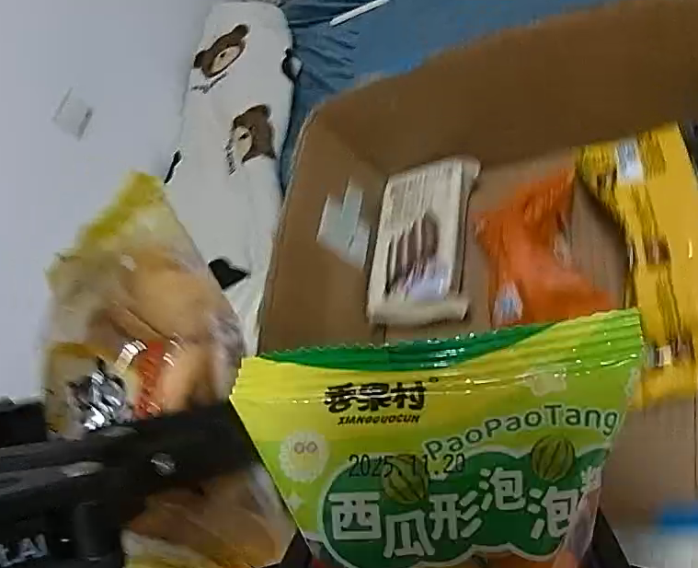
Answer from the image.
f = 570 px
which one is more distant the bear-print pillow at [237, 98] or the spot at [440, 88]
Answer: bear-print pillow at [237, 98]
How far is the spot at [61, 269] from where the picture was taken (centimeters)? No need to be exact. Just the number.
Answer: 21
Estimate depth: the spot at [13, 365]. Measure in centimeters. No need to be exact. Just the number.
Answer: 103
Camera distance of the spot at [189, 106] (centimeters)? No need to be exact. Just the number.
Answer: 144
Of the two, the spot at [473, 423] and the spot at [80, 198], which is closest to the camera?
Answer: spot at [473, 423]
